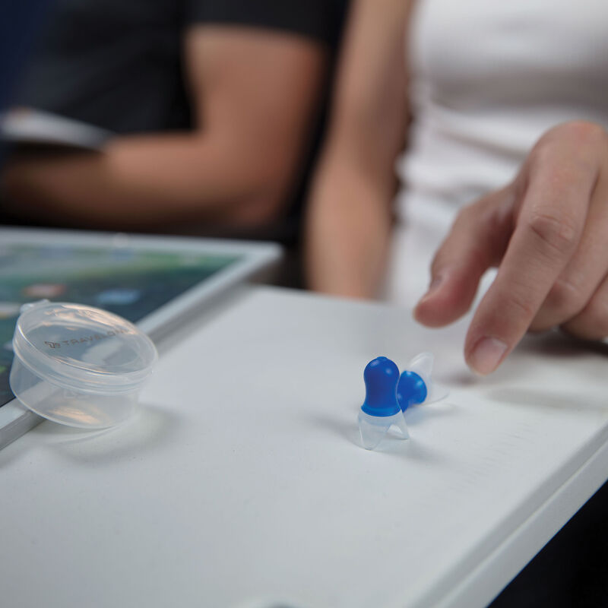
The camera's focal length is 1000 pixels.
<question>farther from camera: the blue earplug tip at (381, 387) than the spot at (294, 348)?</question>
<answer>no</answer>
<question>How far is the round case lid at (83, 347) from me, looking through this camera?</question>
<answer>27.3 cm</answer>
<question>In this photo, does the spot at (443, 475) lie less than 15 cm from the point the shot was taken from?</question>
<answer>no</answer>
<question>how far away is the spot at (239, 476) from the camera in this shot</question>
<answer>24.2 cm</answer>
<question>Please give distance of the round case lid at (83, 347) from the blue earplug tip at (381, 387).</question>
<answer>8.2 cm</answer>
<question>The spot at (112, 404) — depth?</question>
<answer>26.6 cm</answer>
